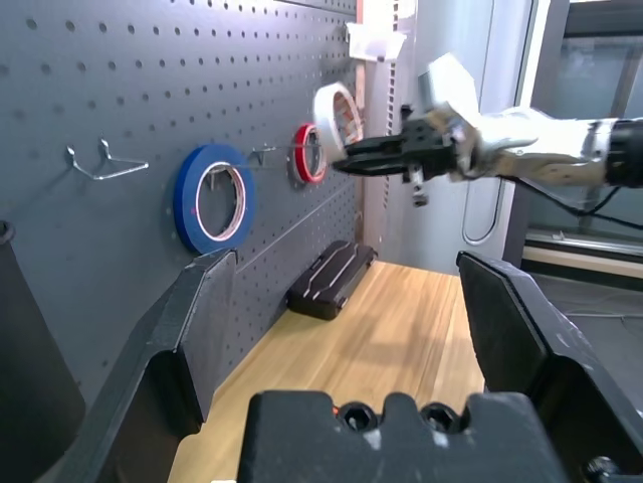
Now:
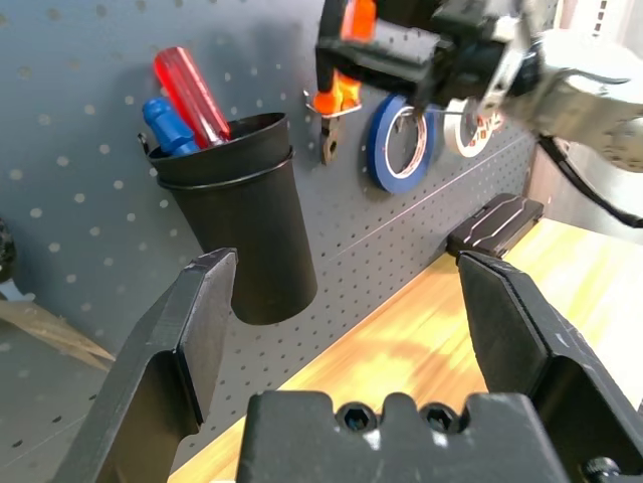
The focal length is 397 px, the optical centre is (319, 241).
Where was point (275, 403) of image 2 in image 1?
on the gripper
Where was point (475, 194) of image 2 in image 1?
[309, 245]
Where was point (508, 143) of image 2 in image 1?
[333, 192]
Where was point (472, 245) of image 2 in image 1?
[312, 298]
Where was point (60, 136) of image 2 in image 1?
out of view
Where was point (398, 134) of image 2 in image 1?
[211, 192]
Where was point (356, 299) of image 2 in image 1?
hidden
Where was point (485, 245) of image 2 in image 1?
[325, 296]
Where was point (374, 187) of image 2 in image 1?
[188, 254]
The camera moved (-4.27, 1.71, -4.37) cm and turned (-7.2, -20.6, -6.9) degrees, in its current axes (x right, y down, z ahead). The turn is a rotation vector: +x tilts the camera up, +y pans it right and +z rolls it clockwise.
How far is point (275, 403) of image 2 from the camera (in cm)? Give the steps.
In image 1: it moves with the camera, so can't triangulate
Depth ≈ 6.0 cm
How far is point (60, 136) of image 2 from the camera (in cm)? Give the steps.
In image 1: out of view, so can't triangulate
Depth ≈ 22.9 cm
